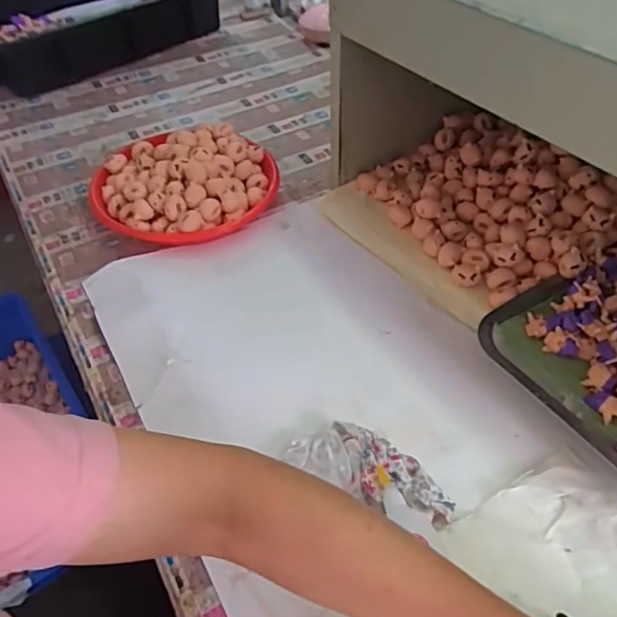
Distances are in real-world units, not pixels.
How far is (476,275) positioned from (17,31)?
0.983m

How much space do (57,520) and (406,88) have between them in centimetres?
62.5

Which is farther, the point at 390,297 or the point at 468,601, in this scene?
the point at 390,297

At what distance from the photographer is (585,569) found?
422 millimetres

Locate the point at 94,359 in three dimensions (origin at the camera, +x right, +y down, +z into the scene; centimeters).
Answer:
(-21.8, 5.2, 58.0)

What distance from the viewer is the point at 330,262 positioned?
664mm

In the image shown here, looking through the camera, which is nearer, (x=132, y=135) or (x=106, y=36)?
(x=132, y=135)

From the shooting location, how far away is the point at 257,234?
0.706 m

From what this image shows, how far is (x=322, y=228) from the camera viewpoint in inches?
27.91

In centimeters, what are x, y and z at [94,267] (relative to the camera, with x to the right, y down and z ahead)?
(-25.4, -4.9, 67.1)

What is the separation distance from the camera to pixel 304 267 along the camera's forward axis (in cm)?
66.0

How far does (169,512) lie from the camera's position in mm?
309

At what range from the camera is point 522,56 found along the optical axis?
1.677 feet

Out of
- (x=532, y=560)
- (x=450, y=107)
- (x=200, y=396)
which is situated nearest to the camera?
(x=532, y=560)

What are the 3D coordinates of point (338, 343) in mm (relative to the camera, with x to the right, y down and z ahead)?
(31, 35, 573)

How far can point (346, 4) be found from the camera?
0.549m

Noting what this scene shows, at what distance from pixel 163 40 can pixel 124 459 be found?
1.094 metres

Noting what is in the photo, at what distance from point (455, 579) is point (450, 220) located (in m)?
0.433

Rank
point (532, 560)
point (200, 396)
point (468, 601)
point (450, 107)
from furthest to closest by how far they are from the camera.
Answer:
point (450, 107) > point (200, 396) > point (532, 560) > point (468, 601)

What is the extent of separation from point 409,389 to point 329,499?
0.218m

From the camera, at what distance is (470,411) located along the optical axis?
518 mm

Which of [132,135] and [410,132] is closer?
[410,132]

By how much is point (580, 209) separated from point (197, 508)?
1.699 feet
